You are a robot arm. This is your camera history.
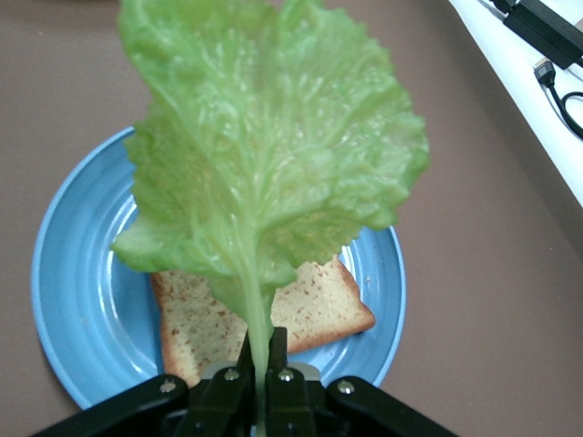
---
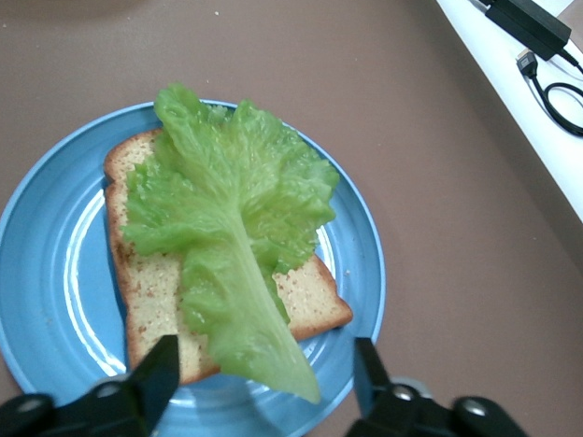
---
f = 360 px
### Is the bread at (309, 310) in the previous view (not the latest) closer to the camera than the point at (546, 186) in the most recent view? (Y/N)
Y

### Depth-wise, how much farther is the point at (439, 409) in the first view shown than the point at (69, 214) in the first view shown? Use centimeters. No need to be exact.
about 4 centimetres

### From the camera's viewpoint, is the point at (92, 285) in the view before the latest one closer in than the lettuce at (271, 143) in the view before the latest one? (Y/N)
N

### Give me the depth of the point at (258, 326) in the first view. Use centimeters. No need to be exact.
about 13 centimetres

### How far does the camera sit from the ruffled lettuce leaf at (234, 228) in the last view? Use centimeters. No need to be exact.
about 17 centimetres

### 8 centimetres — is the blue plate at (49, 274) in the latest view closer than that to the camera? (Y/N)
N

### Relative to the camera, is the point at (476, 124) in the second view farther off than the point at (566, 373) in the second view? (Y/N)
Y

